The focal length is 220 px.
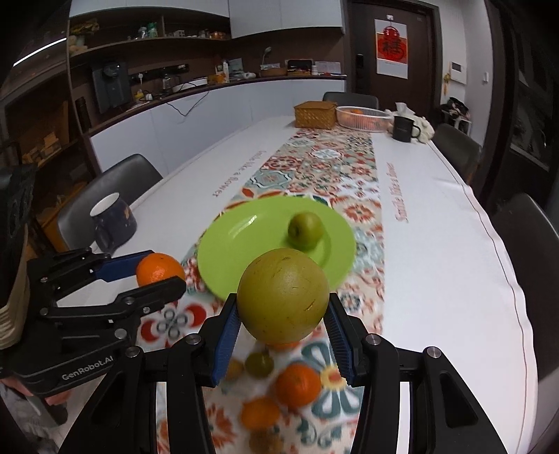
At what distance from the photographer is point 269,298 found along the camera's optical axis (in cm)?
9.0

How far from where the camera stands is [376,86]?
1.657 m

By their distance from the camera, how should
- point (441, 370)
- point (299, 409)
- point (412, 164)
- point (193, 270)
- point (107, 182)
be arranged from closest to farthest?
point (441, 370) → point (299, 409) → point (193, 270) → point (107, 182) → point (412, 164)

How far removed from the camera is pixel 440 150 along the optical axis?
25.62 inches

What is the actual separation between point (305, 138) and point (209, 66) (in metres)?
1.876

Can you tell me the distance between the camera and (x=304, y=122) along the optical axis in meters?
0.809

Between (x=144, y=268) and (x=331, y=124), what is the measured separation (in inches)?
34.76

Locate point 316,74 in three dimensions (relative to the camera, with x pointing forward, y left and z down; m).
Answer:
(1.577, -0.314, -1.571)

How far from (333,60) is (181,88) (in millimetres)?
1425

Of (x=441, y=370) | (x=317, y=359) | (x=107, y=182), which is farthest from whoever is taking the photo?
(x=107, y=182)

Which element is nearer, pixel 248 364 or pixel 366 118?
pixel 248 364

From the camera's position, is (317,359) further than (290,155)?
No

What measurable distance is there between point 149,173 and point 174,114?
0.749m

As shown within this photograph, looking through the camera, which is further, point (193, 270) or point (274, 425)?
point (193, 270)

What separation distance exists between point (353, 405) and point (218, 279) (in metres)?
0.212

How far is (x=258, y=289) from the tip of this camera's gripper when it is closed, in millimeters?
41

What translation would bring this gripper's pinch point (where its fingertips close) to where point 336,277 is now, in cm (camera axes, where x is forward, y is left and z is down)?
(11.5, -6.2, 0.7)

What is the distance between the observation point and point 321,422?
0.472 ft

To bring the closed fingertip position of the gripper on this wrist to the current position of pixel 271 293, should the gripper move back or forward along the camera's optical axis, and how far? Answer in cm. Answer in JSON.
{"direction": "back", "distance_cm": 3.9}

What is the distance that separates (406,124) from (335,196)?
0.577 m

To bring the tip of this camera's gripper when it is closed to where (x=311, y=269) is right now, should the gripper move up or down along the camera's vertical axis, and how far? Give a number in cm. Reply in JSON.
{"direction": "up", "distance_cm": 2.3}

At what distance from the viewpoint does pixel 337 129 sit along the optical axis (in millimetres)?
794

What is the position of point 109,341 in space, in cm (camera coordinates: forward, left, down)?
(6.9, 8.2, 4.8)

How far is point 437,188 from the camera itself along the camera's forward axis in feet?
1.404

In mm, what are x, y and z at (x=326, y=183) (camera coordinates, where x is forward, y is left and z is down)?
(448, -95, -122)

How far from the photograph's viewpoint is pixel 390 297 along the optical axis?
0.779 ft

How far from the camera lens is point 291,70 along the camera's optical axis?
1.534 m
